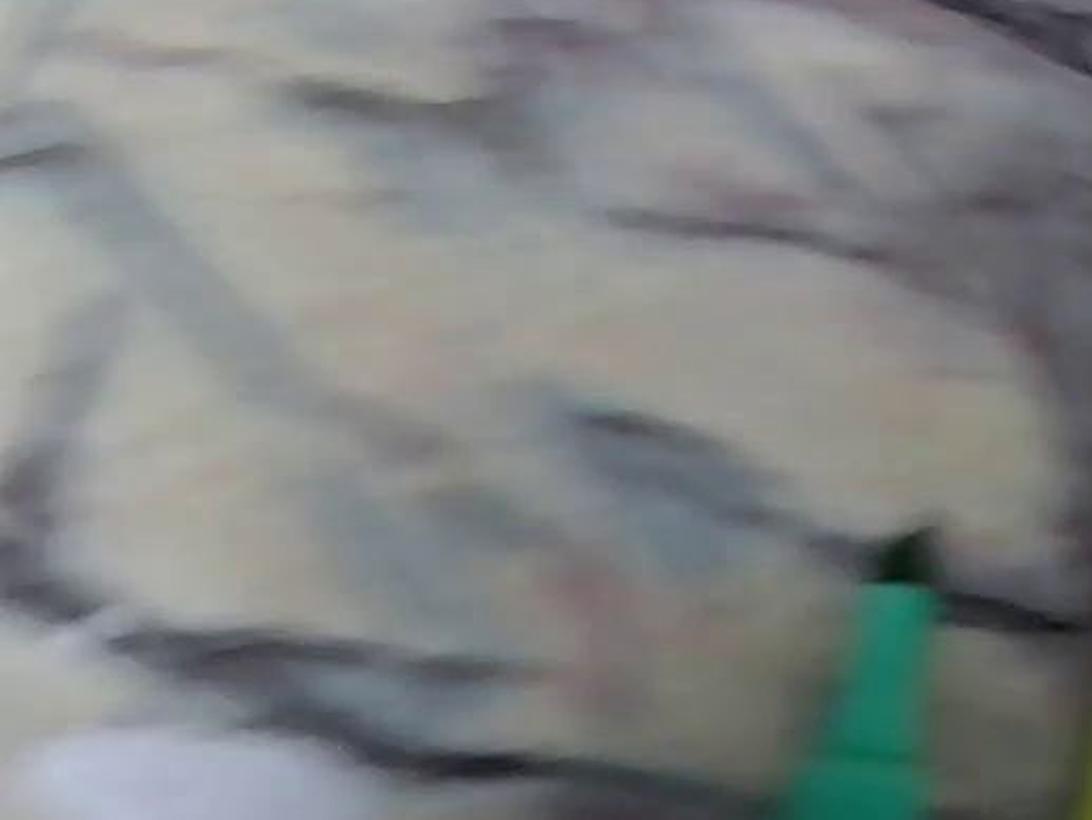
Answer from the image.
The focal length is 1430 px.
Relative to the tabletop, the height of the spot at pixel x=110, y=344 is 0.0 cm.
